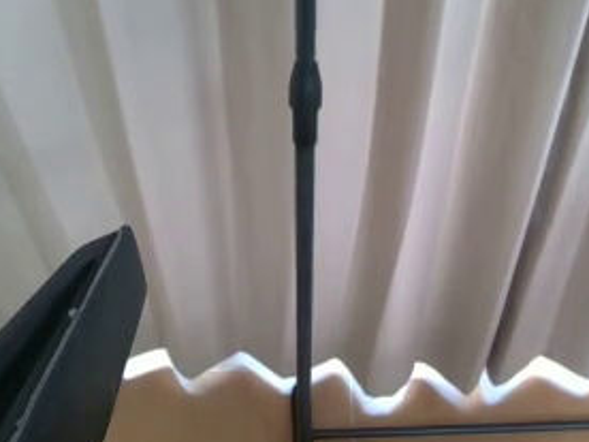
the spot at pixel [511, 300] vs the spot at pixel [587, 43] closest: The spot at pixel [587, 43].
